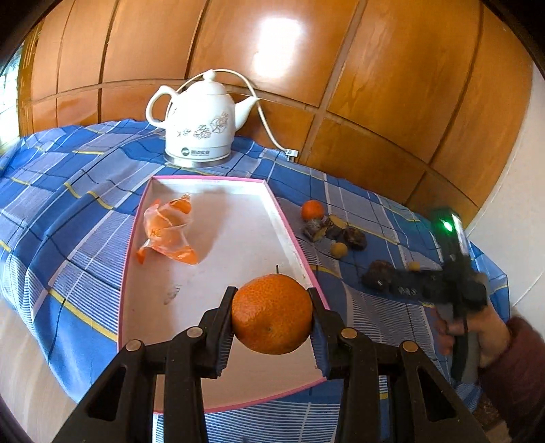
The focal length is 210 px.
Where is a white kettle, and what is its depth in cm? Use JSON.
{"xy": [203, 119], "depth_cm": 32.2}
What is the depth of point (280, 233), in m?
0.279
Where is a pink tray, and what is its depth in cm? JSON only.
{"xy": [241, 234], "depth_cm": 27.3}
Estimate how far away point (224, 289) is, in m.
0.208
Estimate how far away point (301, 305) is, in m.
0.095
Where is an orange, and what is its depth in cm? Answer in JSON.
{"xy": [271, 309], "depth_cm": 9.0}
